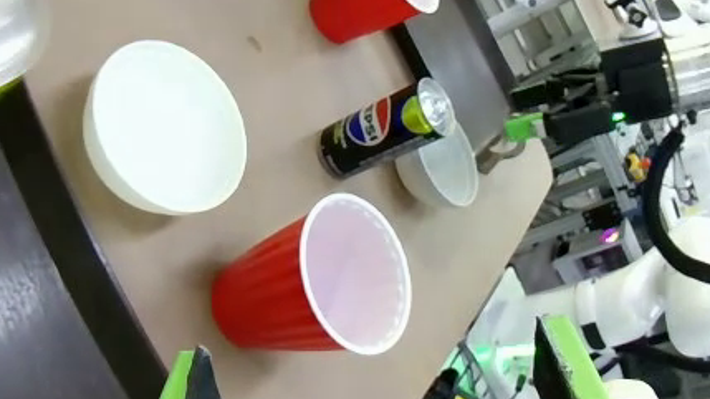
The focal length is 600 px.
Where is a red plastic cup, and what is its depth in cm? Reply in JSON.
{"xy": [290, 308], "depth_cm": 32.7}
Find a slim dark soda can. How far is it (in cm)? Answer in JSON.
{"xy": [404, 121], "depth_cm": 47.1}
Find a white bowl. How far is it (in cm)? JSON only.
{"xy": [163, 118], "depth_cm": 35.2}
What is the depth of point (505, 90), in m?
0.93
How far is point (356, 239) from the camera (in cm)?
38.4
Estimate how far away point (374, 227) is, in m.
0.38
